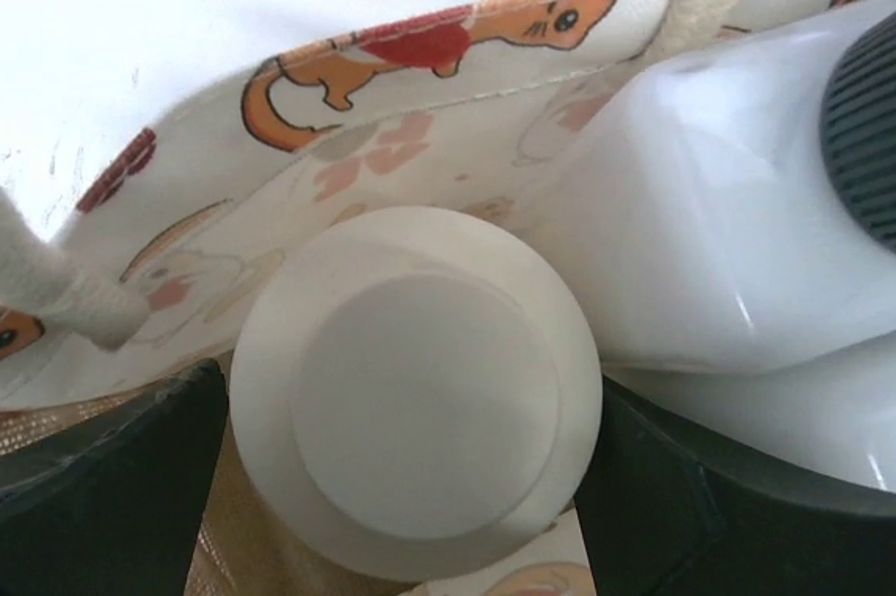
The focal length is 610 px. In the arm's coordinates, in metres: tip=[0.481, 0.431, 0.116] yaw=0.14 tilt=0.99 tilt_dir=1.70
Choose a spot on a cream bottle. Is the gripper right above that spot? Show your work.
Cream bottle: at (418, 394)
Going straight down, the gripper lands at: (390, 374)
Error right in the image ~ 0.004 m
Error up in the image ~ -0.003 m
Image right, in the arm's axes = (cos(yaw), sin(yaw)) = (cos(0.14), sin(0.14)) = (0.990, 0.140)
Image up, in the arm's axes = (-sin(yaw), cos(yaw)) = (-0.140, 0.990)
Move = error right * image right + error up * image up = 0.004 * (0.990, 0.140) + (-0.003) * (-0.140, 0.990) = (0.004, -0.002) m
Goal = tip + move = (0.481, 0.431) + (0.004, -0.002) = (0.485, 0.429) m
Length of the move = sqrt(0.004**2 + (-0.002)**2) = 0.004 m
Lined up (within 0.02 m)? 0.004 < 0.02, so yes
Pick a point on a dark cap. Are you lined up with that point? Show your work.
Dark cap: at (870, 126)
Going straight down, the gripper lands at: (390, 374)
Error right in the image ~ 0.056 m
Error up in the image ~ 0.030 m
Image right, in the arm's axes = (cos(yaw), sin(yaw)) = (cos(0.14), sin(0.14)) = (0.990, 0.140)
Image up, in the arm's axes = (-sin(yaw), cos(yaw)) = (-0.140, 0.990)
Move = error right * image right + error up * image up = 0.056 * (0.990, 0.140) + 0.030 * (-0.140, 0.990) = (0.051, 0.038) m
Goal = tip + move = (0.481, 0.431) + (0.051, 0.038) = (0.532, 0.469) m
Length of the move = sqrt(0.051**2 + 0.038**2) = 0.064 m
Lined up (within 0.02 m)? 0.064 >= 0.02, so no
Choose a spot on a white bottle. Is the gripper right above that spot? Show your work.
White bottle: at (708, 251)
Going straight down, the gripper lands at: (390, 374)
Error right in the image ~ 0.042 m
Error up in the image ~ 0.016 m
Image right, in the arm's axes = (cos(yaw), sin(yaw)) = (cos(0.14), sin(0.14)) = (0.990, 0.140)
Image up, in the arm's axes = (-sin(yaw), cos(yaw)) = (-0.140, 0.990)
Move = error right * image right + error up * image up = 0.042 * (0.990, 0.140) + 0.016 * (-0.140, 0.990) = (0.039, 0.022) m
Goal = tip + move = (0.481, 0.431) + (0.039, 0.022) = (0.520, 0.453) m
Length of the move = sqrt(0.039**2 + 0.022**2) = 0.045 m
Lined up (within 0.02 m)? 0.045 >= 0.02, so no
